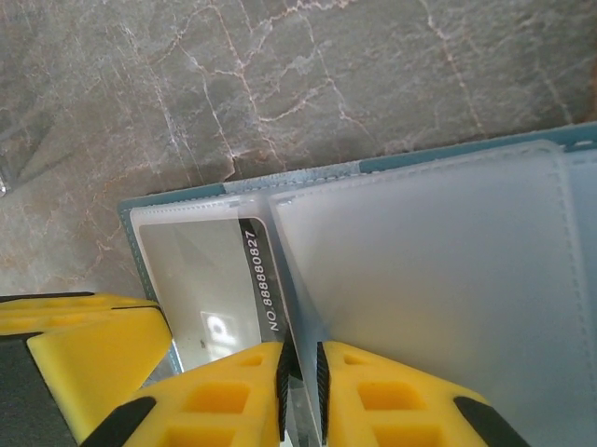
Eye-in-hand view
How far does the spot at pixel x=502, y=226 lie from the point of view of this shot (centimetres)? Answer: Relative to the camera, the spot at pixel x=502, y=226 sits at a depth of 6.1 cm.
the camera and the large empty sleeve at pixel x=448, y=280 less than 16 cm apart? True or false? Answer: True
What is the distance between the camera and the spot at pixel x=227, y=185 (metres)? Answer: The spot at pixel x=227, y=185 is at a depth of 0.106 m.
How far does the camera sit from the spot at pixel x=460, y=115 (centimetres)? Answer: The range from the camera to the spot at pixel x=460, y=115 is 6.5 cm.
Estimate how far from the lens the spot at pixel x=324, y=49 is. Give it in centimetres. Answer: The camera sees the spot at pixel x=324, y=49 at a depth of 7.6 cm.
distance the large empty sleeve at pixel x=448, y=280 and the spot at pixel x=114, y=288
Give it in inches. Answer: The actual distance between the large empty sleeve at pixel x=448, y=280 and the spot at pixel x=114, y=288 is close to 6.4 in.
